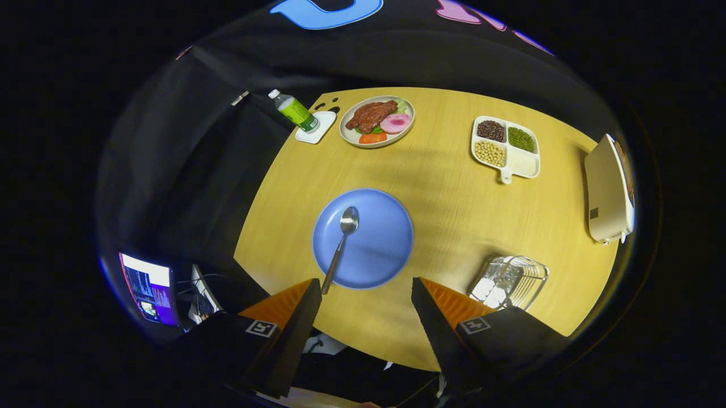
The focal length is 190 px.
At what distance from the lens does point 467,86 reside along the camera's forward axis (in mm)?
394

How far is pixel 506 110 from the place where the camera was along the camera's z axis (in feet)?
1.047

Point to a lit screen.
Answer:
[148,288]

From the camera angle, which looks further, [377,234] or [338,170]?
[338,170]

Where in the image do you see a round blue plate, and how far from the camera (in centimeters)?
(377, 249), 33.5 centimeters

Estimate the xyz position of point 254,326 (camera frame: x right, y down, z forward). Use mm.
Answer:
(-55, 64, 60)

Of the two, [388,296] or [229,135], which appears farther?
[229,135]

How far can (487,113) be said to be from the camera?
13.36 inches

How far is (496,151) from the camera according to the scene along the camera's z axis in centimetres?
29.1

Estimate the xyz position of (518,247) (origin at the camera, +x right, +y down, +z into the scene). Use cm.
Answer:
(26.1, 7.3, 24.0)

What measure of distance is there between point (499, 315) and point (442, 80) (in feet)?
2.197

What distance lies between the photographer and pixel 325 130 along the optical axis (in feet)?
1.650

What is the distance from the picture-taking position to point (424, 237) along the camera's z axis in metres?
0.315

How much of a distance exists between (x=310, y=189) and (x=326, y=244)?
0.174 meters

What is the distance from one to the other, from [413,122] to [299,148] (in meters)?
0.356

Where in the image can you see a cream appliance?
(607,189)

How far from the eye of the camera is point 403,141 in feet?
1.305

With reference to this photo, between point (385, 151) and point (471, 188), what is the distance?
0.213m

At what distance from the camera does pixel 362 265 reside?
33.4 cm

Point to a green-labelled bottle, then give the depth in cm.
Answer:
(293, 110), 42.4 cm

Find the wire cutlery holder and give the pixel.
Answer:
(509, 281)

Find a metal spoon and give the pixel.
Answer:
(342,241)
